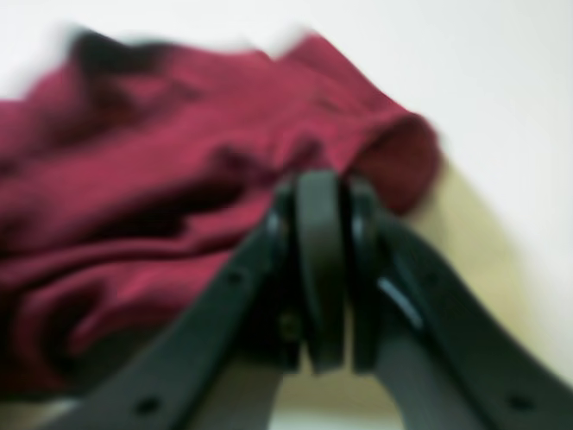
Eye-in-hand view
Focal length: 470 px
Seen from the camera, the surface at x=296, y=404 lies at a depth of 179mm.
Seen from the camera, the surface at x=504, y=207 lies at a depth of 198mm.
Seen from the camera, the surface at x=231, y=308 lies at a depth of 78mm.
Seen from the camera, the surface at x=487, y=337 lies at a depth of 66mm.
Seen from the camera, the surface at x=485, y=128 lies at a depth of 215mm.
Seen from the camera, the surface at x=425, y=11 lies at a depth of 245mm.
